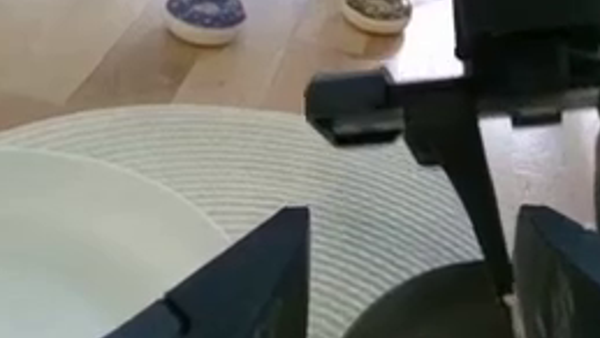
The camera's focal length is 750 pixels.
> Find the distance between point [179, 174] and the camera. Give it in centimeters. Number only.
35
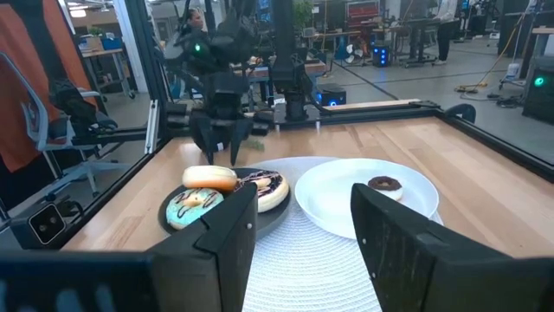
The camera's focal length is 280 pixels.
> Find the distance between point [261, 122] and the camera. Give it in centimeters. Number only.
49
